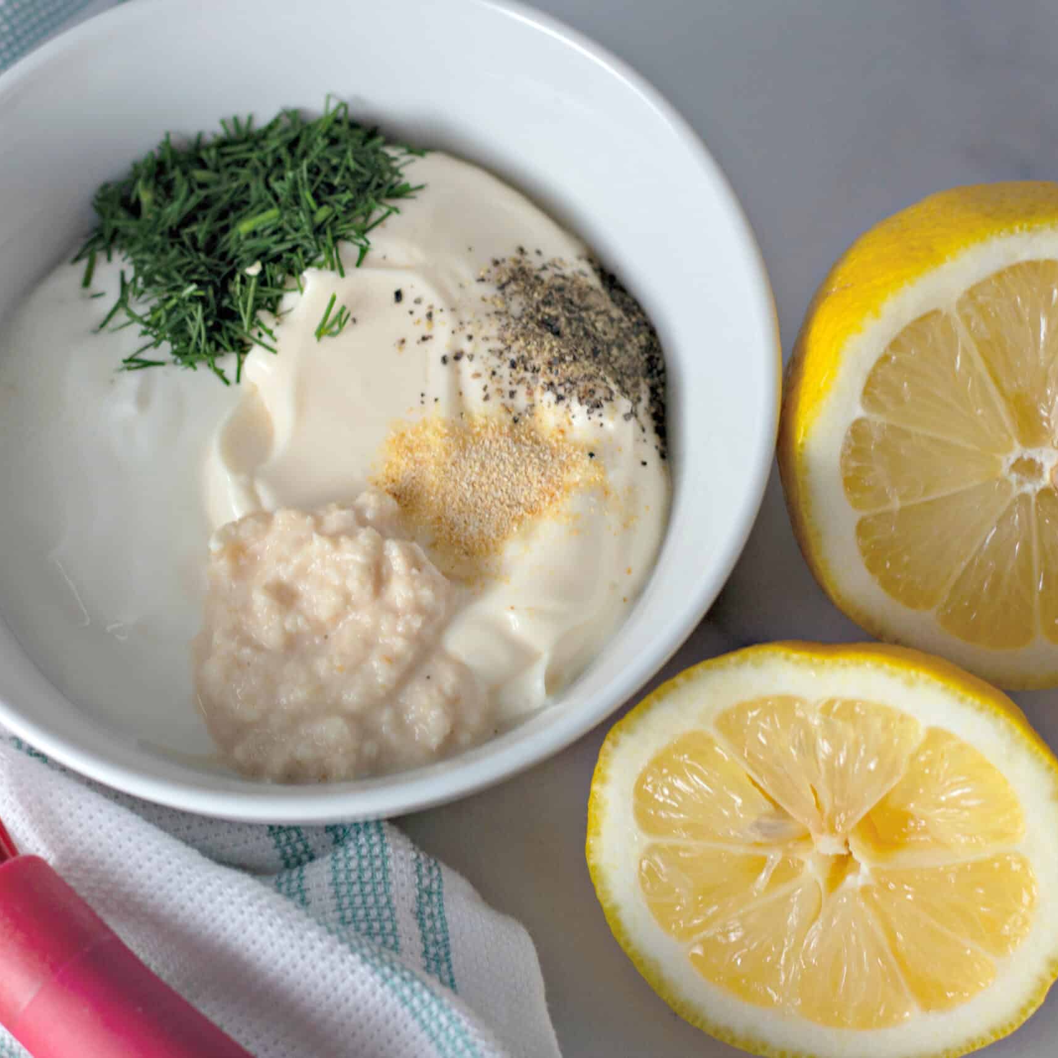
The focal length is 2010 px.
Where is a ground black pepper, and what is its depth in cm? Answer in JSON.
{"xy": [576, 338], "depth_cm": 26.2}
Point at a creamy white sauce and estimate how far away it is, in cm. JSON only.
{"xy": [268, 444], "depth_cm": 26.3}
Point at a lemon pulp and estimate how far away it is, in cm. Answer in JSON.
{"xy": [835, 860], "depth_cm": 25.7}
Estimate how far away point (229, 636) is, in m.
0.25
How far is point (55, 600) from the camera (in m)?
0.26
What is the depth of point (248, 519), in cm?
25.3
